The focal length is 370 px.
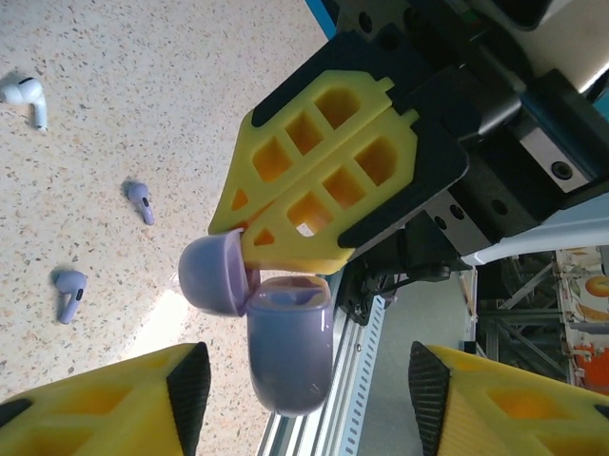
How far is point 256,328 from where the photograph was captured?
85mm

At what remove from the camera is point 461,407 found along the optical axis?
6.5 cm

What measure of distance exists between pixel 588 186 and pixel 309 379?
0.089 meters

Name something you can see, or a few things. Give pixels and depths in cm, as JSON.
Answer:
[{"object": "purple charging case", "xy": [288, 342], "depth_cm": 8.2}, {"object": "white earbud", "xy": [24, 95], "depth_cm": 22.9}]

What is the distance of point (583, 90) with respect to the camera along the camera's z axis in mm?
103

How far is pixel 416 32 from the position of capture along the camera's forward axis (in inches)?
4.06

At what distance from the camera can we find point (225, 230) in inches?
4.14

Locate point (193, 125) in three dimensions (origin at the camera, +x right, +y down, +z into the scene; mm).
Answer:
(-102, -94, 341)

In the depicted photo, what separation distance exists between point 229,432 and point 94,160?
249 mm

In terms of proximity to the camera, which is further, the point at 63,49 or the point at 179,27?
the point at 179,27

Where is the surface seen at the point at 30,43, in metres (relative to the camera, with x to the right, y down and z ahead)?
(-0.183, -0.123, 0.245)

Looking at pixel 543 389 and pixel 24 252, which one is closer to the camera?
pixel 543 389

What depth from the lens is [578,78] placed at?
99 millimetres

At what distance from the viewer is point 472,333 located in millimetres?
914

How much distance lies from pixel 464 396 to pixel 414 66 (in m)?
0.080

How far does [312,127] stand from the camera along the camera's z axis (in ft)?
0.338

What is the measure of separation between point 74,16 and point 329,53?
0.267 meters

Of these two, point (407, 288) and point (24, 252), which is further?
point (407, 288)
